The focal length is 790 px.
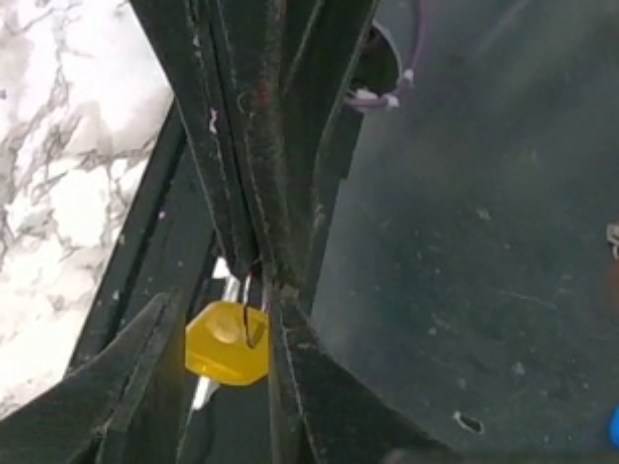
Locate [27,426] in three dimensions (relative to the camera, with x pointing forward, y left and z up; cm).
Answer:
(8.4, 3.1, -2.1)

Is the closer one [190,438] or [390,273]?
[190,438]

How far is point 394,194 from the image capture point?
624 mm

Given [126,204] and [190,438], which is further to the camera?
[126,204]

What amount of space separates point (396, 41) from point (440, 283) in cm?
22.0

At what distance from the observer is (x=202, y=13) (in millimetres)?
136

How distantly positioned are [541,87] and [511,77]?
33 millimetres

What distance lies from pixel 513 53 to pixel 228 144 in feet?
2.131

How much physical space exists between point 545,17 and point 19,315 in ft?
1.881

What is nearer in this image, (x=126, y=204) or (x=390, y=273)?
(x=126, y=204)

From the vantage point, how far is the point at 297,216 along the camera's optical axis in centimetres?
15.6

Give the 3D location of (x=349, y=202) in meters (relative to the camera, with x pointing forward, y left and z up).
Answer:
(0.604, -0.030, 0.022)

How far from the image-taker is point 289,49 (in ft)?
0.489

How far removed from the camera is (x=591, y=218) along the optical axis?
70.3 centimetres

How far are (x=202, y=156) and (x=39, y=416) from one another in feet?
0.226

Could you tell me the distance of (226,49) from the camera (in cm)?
13.5

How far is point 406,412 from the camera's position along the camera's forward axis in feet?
1.827

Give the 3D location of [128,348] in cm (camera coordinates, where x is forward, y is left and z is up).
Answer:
(11.5, 2.7, -1.7)

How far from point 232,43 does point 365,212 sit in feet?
1.564

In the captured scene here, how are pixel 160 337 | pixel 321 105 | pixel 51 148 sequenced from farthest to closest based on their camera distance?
pixel 51 148 → pixel 321 105 → pixel 160 337

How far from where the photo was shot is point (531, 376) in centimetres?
61.4

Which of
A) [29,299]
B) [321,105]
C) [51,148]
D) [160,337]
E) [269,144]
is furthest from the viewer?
[51,148]

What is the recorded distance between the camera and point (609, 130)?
0.756 m
